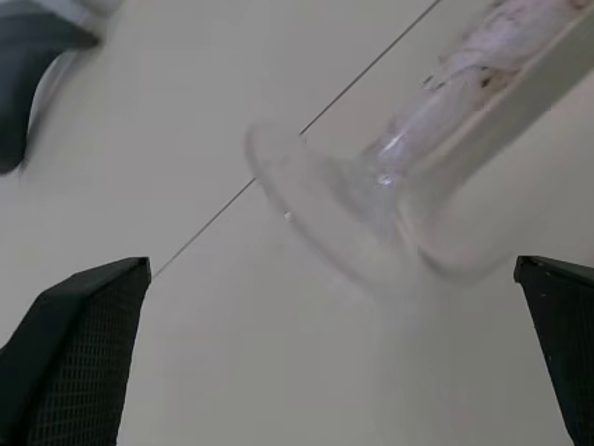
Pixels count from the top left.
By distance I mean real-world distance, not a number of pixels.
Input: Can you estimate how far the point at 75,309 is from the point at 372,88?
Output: 16.8cm.
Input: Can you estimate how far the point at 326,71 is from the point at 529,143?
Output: 10.7cm.
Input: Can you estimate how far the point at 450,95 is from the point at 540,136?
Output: 3.1cm.
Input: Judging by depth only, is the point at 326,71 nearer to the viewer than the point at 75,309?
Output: No.
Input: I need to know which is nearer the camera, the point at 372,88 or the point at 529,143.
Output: The point at 529,143.
